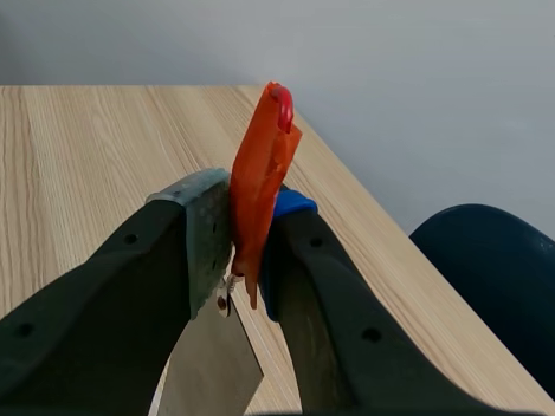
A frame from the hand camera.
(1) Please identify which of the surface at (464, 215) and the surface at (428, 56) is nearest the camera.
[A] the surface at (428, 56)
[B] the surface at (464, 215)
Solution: [B] the surface at (464, 215)
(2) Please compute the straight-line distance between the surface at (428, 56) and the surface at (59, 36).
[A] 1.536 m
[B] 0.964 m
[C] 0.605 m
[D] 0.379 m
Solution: [C] 0.605 m
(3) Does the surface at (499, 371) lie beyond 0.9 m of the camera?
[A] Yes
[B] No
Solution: [B] No
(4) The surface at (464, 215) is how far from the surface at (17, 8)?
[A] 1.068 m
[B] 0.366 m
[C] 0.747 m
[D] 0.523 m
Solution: [C] 0.747 m
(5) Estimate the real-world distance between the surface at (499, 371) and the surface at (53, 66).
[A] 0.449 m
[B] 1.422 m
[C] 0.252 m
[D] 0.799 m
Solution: [D] 0.799 m
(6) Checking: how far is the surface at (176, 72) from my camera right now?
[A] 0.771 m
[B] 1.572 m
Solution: [A] 0.771 m
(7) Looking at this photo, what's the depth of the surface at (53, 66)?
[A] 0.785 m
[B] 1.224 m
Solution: [A] 0.785 m
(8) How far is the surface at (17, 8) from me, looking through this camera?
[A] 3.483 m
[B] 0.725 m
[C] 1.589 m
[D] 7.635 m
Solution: [B] 0.725 m
